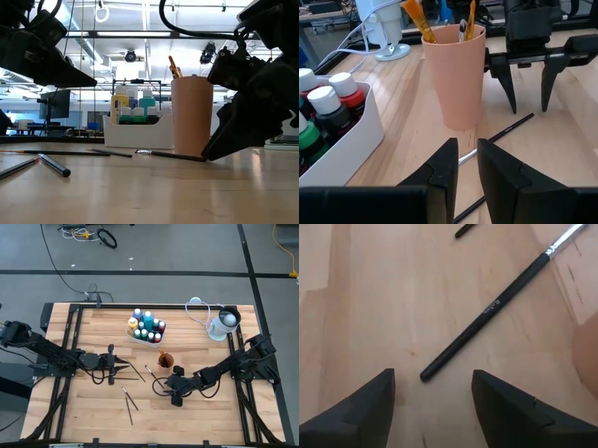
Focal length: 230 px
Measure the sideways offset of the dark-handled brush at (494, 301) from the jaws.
right: 34 millimeters
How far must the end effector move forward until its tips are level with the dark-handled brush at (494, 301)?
approximately 34 millimeters
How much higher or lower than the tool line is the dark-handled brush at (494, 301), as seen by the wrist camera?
up: 37 millimeters
